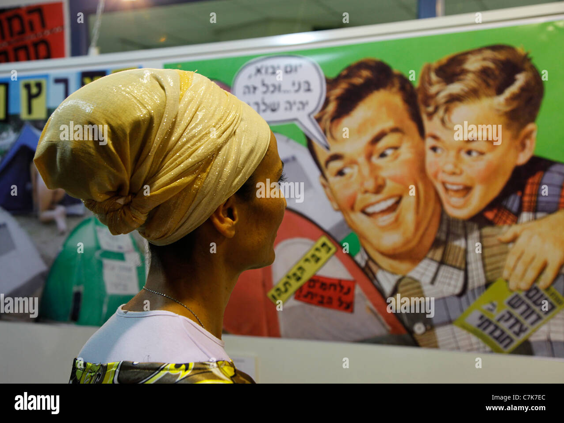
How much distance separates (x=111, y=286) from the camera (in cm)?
252

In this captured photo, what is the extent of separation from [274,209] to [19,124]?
2.25 m

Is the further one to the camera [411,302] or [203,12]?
[203,12]

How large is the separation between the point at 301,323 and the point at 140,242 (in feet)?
3.10

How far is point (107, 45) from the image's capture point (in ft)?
12.0

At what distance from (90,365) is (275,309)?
1.35m

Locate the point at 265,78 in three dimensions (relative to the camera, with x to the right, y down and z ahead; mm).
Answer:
(-82, -662, 2273)

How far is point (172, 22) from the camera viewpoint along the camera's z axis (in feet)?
12.0

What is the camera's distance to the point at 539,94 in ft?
6.20

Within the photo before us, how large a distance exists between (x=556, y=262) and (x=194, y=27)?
3.17m

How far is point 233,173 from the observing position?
101cm

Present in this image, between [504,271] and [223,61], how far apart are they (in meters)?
1.66

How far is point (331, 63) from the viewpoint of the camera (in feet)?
7.17

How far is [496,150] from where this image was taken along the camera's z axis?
1.94 m

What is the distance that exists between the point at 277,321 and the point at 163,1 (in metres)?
2.05

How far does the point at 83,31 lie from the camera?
2.88m

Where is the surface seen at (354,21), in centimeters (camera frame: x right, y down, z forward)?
(43, -113, 272)

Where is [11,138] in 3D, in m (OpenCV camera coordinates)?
(-1.62, -0.44, 2.73)

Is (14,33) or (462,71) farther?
(14,33)

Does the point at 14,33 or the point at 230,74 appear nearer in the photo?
the point at 230,74

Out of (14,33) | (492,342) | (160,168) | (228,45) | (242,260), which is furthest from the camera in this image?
(14,33)

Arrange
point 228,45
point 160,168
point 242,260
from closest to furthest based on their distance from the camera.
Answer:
point 160,168
point 242,260
point 228,45

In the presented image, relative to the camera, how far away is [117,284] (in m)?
2.51
